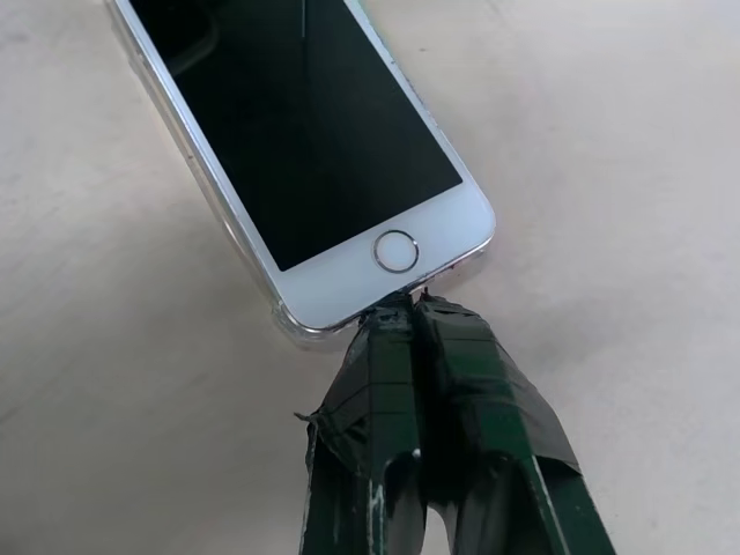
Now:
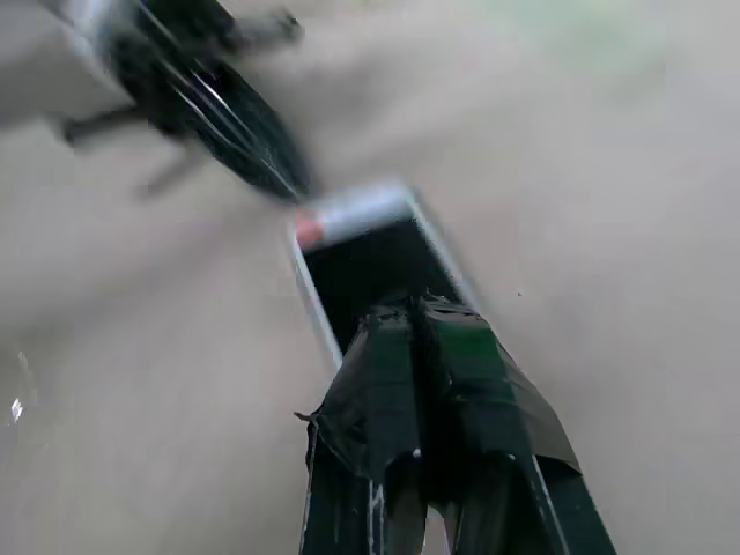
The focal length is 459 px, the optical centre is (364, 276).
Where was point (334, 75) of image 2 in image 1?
out of view
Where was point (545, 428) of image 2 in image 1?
on the gripper
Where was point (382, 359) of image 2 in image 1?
on the gripper
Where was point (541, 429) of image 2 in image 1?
on the gripper
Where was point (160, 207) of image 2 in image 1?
out of view
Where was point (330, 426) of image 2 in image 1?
on the gripper
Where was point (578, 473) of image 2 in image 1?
on the gripper
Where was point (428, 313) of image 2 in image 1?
on the gripper
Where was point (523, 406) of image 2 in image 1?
on the gripper
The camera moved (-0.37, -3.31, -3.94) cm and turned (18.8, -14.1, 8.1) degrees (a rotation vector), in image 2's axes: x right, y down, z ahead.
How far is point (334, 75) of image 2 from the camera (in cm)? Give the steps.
Same point in image 1: out of view, so can't triangulate
Depth by eye ≈ 23.8 cm
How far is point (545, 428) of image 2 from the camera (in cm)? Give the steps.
Same point in image 1: it moves with the camera, so can't triangulate
Depth by eye ≈ 6.1 cm
